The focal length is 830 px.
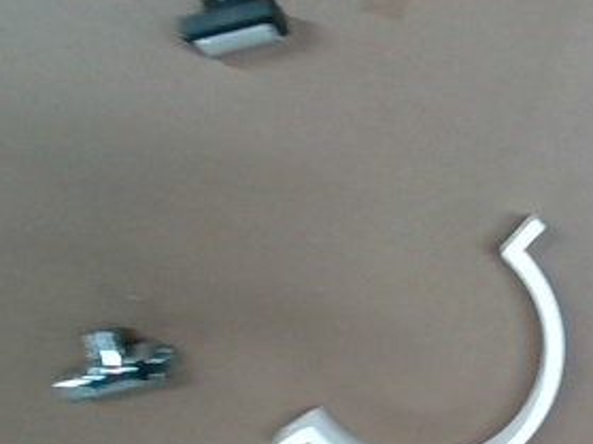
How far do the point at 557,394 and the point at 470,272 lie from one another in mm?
88

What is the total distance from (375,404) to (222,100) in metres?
0.193

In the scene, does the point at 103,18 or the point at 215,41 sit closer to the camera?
the point at 215,41

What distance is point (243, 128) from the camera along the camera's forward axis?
0.472 meters

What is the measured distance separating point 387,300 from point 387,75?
126mm

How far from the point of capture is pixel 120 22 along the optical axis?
47.8 cm

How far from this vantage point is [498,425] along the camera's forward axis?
1.523 feet

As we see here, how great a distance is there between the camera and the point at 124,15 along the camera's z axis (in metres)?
0.477

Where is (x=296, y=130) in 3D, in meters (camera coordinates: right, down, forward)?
(0.001, -0.050, 0.467)

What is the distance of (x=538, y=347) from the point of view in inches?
17.92

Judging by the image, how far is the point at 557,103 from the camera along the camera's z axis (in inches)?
17.32

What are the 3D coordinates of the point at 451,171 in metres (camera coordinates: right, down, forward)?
(0.087, -0.028, 0.454)

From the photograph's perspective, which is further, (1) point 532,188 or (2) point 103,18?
(2) point 103,18

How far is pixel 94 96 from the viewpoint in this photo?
48.5 centimetres

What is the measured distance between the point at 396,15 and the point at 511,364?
206 millimetres

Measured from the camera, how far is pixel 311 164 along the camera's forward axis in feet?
1.534

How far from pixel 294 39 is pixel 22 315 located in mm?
223

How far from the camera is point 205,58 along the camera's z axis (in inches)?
18.57

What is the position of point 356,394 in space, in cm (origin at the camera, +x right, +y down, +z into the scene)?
(3.5, 10.0, 47.7)

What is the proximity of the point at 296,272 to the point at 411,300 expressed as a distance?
67mm
